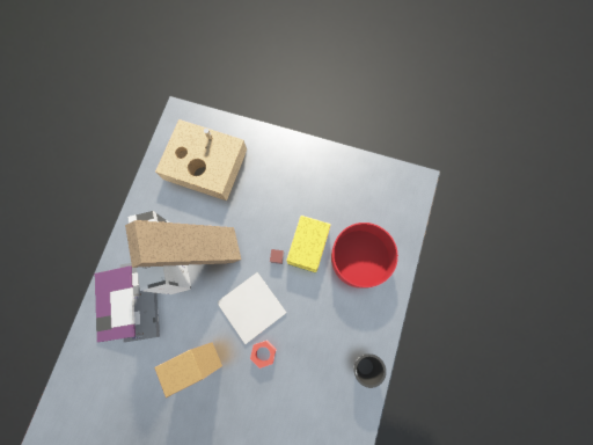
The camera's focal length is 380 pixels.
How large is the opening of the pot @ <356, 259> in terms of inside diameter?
105 mm.
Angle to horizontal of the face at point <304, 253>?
0°.
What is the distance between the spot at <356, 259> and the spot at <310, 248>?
90 mm.
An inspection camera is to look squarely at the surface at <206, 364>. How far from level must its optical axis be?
0°.
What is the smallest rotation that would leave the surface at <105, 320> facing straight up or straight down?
16°.
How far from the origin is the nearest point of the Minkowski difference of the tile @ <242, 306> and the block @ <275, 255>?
29 mm.
